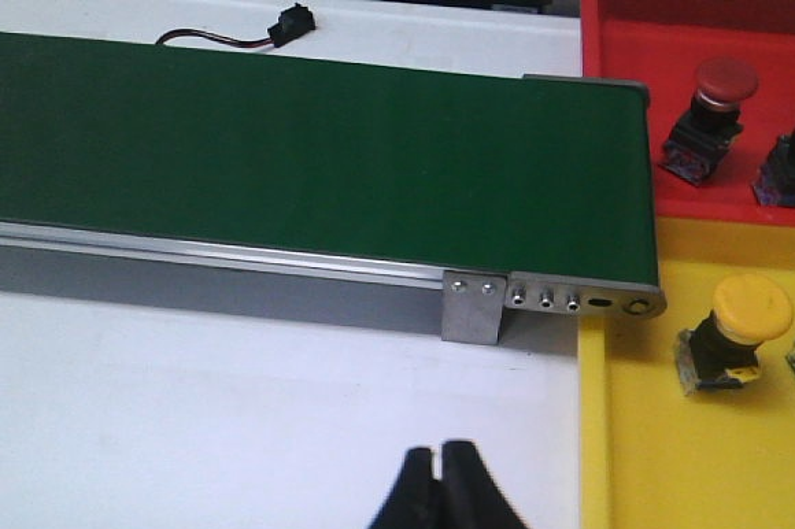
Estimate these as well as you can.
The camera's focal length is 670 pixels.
> Is the yellow button at (754, 309) narrow enough to fit between gripper fingers that open to 6 cm? Reply YES or NO.
YES
> Please state whether the red button at (727, 78) is down or up from the yellow tray at (729, 500) in the image frame.
up
> Answer up or down. In the frame, which way is the red button at (727, 78) from the yellow button at (754, 309)?
up
